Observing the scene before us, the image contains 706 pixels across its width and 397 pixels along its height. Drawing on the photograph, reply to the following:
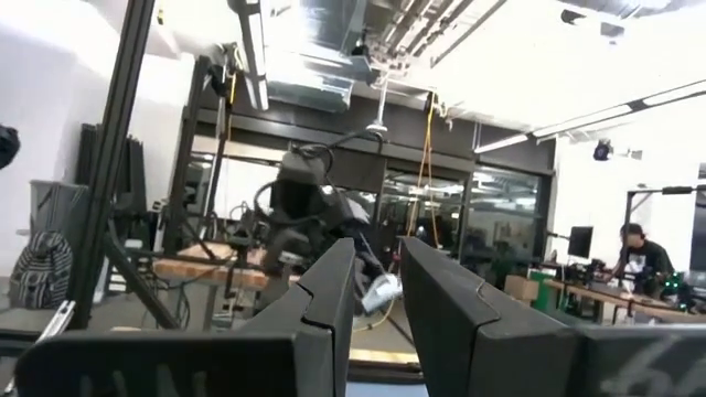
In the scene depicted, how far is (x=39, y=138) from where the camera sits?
10.345ft

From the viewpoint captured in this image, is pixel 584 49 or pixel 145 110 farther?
pixel 145 110

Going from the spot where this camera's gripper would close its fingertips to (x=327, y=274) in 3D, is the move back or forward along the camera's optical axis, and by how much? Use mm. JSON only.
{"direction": "back", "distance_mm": 29}

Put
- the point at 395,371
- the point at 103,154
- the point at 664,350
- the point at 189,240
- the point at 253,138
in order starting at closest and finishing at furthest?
1. the point at 664,350
2. the point at 103,154
3. the point at 395,371
4. the point at 189,240
5. the point at 253,138

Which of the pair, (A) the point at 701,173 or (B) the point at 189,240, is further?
(A) the point at 701,173

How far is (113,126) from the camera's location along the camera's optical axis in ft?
2.21

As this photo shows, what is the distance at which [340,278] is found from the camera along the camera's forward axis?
3.06 inches

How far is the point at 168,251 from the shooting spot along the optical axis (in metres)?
1.82

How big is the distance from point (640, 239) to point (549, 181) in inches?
90.58

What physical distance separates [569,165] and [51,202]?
5.92 m

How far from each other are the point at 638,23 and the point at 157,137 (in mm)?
4523

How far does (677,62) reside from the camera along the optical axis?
312.3cm

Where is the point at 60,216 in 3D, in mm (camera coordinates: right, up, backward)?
(-1669, -126, -2042)

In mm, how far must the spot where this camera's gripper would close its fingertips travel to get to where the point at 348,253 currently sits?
21

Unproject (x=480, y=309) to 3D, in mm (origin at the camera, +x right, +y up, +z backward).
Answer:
(23, -21, -64)

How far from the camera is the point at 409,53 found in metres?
3.75

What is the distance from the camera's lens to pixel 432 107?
4995 mm

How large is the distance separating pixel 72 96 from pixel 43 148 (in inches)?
22.29

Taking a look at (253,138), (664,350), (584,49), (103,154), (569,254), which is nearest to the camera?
(664,350)

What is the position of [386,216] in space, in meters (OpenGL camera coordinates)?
(0.512, -0.307, -5.083)

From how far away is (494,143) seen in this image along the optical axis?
530.4cm

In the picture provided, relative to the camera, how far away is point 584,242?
12.138ft

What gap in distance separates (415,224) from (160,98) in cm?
356.2

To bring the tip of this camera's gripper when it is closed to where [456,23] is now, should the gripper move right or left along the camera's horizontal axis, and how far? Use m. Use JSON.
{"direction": "right", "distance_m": 0.958}

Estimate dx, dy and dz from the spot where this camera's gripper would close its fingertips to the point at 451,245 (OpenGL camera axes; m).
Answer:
(1.465, -0.715, -5.115)

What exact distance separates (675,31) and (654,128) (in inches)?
64.73

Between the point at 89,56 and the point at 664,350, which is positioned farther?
the point at 89,56
